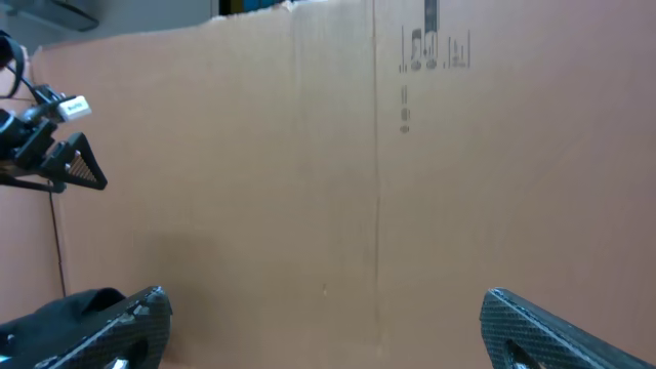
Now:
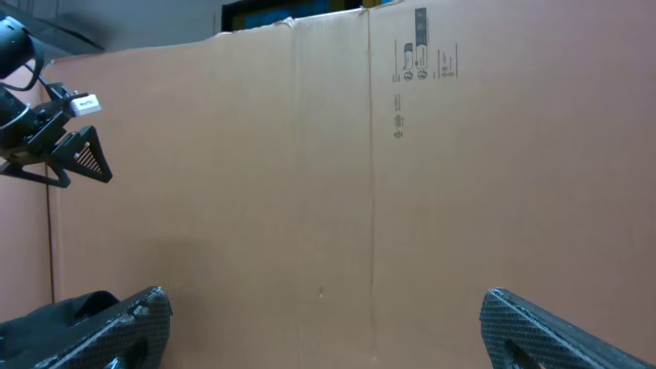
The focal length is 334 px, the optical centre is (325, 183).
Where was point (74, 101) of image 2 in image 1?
[61, 106]
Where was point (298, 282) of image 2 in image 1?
[302, 278]
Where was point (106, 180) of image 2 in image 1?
[101, 188]
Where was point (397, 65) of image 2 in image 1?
[404, 53]
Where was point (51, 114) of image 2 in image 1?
[38, 122]
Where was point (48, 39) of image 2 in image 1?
[39, 13]
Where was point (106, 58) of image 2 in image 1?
[96, 45]
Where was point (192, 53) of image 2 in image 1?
[185, 40]
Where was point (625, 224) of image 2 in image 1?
[643, 227]
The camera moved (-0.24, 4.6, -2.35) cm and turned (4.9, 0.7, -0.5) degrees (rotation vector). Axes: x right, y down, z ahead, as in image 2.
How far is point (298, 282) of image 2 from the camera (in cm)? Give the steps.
Match in image 1: (302, 278)
Lens distortion: small
Without the rotation = (302, 278) rotated by (-4.9, -0.7, 0.5) degrees = (296, 310)
Shift in y = 310 - 282 = 28 px
Pixels from centre = 310 - 183 = 127 px
Depth = (focal length × move down - pixels from centre × move ahead) / shift = (334 × 4.6 - 127 × (-2.35)) / 28 = (1536.4 - (-298.45)) / 28 = 1834.85 / 28 = 65.5 cm
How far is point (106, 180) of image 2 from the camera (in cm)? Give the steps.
Match in image 1: (101, 188)
Lens distortion: small
Without the rotation = (101, 188) rotated by (-4.9, -0.7, 0.5) degrees = (94, 215)
Shift in y = 215 - 180 = 35 px
Pixels from centre = 215 - 183 = 32 px
Depth = (focal length × move down - pixels from centre × move ahead) / shift = (334 × 4.6 - 32 × (-2.35)) / 35 = (1536.4 - (-75.2)) / 35 = 1611.6 / 35 = 46.0 cm
